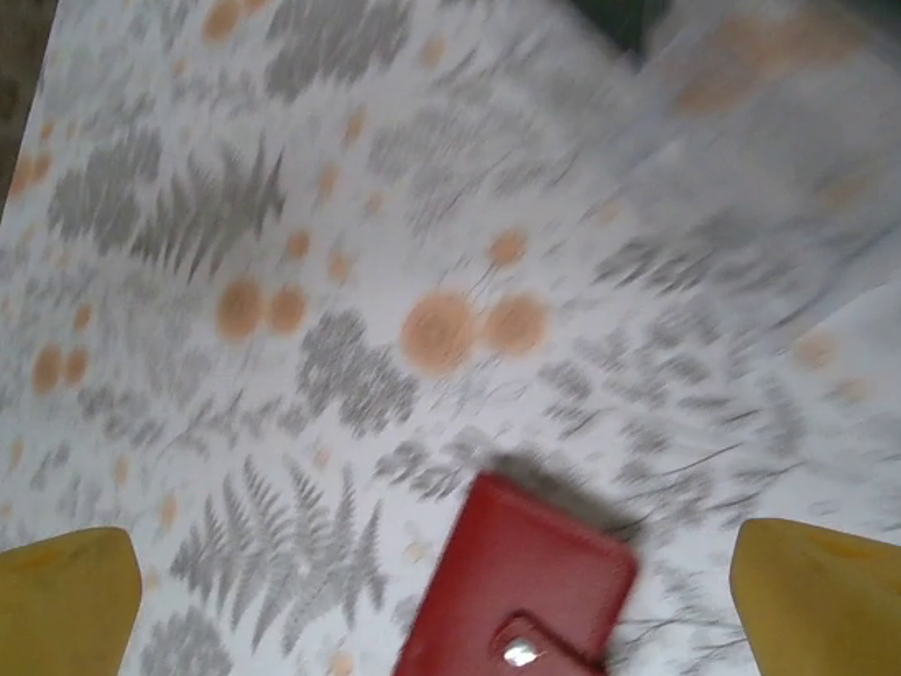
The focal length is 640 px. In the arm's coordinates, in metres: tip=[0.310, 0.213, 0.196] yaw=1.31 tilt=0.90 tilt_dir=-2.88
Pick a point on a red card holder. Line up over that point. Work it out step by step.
Red card holder: pixel (523, 604)
Where the gripper would land: (693, 523)
Error right in the image ≈ -0.065 m
Error up in the image ≈ -0.030 m
Image right, in the arm's axes = (cos(yaw), sin(yaw)) = (cos(1.31), sin(1.31)) = (0.258, 0.966)
Image up, in the arm's axes = (-sin(yaw), cos(yaw)) = (-0.966, 0.258)
Move = error right × image right + error up × image up = -0.065 × (0.258, 0.966) + (-0.030) × (-0.966, 0.258) = (0.012, -0.071) m
New position = tip + move = (0.310, 0.213) + (0.012, -0.071) = (0.322, 0.142) m
Length of the move = √(0.012² + (-0.071)²) = 0.072 m
Lined up before the move (within 0.02 m)? 0.072 ≥ 0.02, so no
